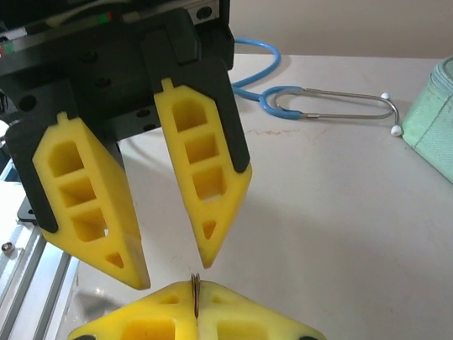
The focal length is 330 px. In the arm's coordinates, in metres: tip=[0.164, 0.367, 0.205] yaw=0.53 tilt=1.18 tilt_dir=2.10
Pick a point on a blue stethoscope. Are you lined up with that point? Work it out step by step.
Blue stethoscope: at (285, 90)
Going straight down, the gripper lands: below the image
Offset right in the image ~ 0.129 m
Offset up in the image ~ 0.374 m
Image right, in the arm's axes = (cos(yaw), sin(yaw)) = (cos(0.53), sin(0.53)) = (0.863, 0.506)
Image up, in the arm's axes = (-sin(yaw), cos(yaw)) = (-0.506, 0.863)
Move = offset right * image right + offset up * image up = 0.129 * (0.863, 0.506) + 0.374 * (-0.506, 0.863) = (-0.078, 0.388) m
Target = tip + move = (0.164, 0.367) + (-0.078, 0.388) = (0.086, 0.755) m
Length of the move = sqrt((-0.078)**2 + 0.388**2) = 0.396 m
Lined up (within 0.02 m)? 0.396 >= 0.02, so no
